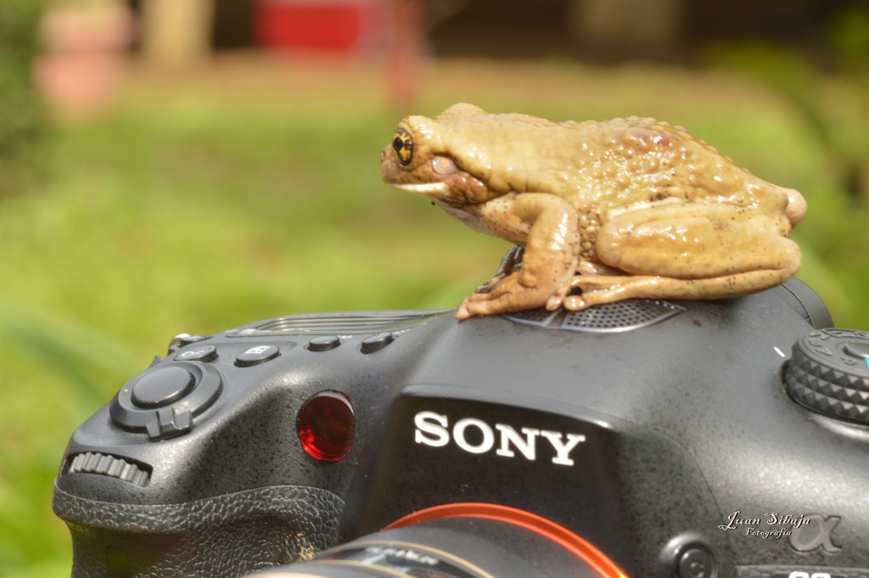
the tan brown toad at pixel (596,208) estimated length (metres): 0.066
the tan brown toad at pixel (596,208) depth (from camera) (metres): 0.266
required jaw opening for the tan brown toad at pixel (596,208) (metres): 0.030
